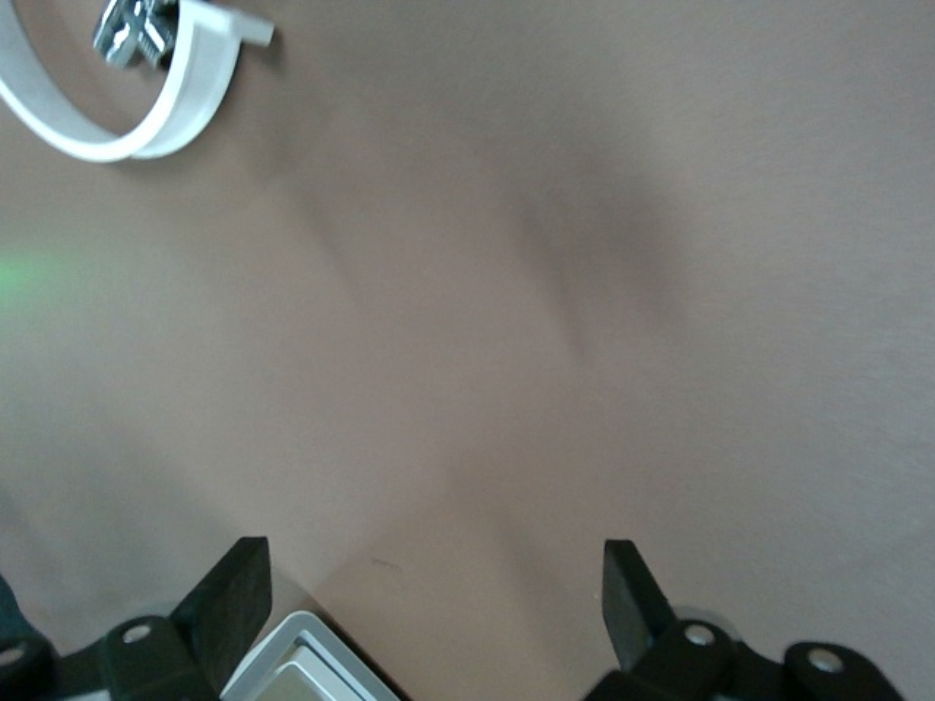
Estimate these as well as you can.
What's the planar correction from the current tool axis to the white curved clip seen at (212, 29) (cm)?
9.0 cm left and 18.3 cm up.

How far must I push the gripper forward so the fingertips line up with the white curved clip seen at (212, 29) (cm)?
About 6.8 cm.

